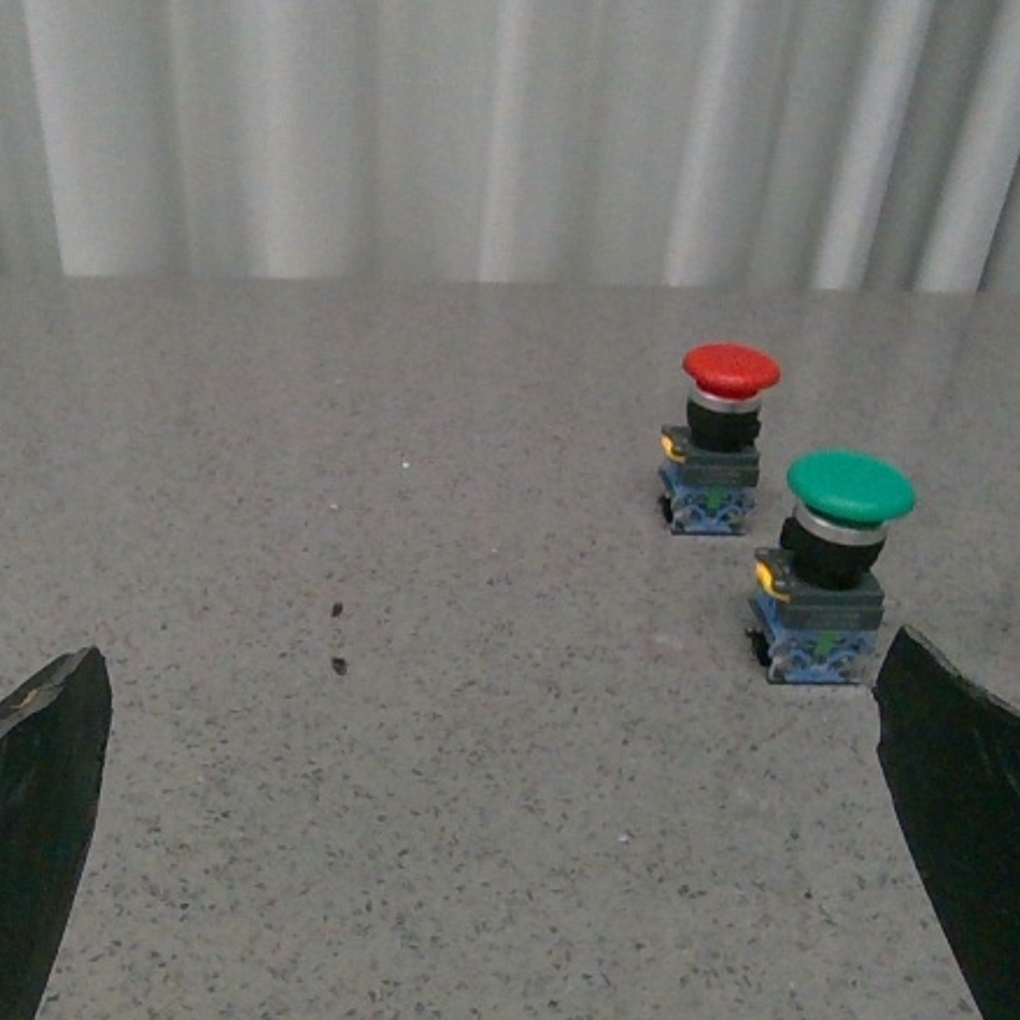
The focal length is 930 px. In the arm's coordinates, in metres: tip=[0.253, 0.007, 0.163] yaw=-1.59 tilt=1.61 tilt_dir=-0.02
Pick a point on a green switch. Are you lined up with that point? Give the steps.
Green switch: at (837, 574)
Going straight down, the gripper lands: below the image
Error right in the image ≈ 0.140 m
Error up in the image ≈ 0.173 m
Image right, in the arm's axes = (cos(yaw), sin(yaw)) = (cos(-1.59), sin(-1.59)) = (-0.019, -1.000)
Image up, in the arm's axes = (-sin(yaw), cos(yaw)) = (1.000, -0.019)
Move = error right × image right + error up × image up = 0.140 × (-0.019, -1.000) + 0.173 × (1.000, -0.019) = (0.170, -0.143) m
New position = tip + move = (0.253, 0.007) + (0.170, -0.143) = (0.423, -0.136) m
Length of the move = √(0.170² + (-0.143)²) = 0.222 m
Lined up (within 0.02 m)? 0.222 ≥ 0.02, so no
